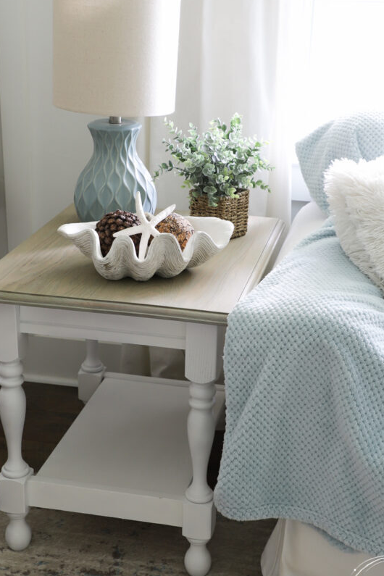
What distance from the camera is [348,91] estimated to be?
2.06m

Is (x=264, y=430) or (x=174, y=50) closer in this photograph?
(x=264, y=430)

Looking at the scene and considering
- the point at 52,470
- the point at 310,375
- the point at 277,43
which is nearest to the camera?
the point at 310,375

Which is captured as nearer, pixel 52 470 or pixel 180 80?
pixel 52 470

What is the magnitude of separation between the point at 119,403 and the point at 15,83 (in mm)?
936

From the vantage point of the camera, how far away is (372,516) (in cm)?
125

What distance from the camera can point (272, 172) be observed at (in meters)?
1.98

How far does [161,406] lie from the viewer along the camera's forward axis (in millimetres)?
1859

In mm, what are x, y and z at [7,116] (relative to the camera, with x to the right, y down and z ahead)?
(-520, -484, 2121)

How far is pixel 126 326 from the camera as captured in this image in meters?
1.45

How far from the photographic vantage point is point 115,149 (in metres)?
1.67

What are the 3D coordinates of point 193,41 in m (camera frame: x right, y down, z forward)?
(0.00, -0.64, 1.96)

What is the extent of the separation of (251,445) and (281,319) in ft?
0.75

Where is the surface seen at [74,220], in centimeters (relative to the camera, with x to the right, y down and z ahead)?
(-28, -16, 178)

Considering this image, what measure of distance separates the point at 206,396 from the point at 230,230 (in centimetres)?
35

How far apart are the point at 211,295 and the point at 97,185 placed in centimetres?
42

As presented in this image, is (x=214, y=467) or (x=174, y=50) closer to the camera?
(x=174, y=50)

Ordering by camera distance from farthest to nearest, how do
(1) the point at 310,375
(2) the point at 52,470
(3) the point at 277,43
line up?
(3) the point at 277,43, (2) the point at 52,470, (1) the point at 310,375

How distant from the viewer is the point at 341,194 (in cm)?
147

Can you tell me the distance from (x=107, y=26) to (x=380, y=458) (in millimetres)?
968

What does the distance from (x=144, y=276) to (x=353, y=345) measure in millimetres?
434

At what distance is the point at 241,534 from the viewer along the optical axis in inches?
66.7

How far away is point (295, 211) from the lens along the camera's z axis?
2172mm
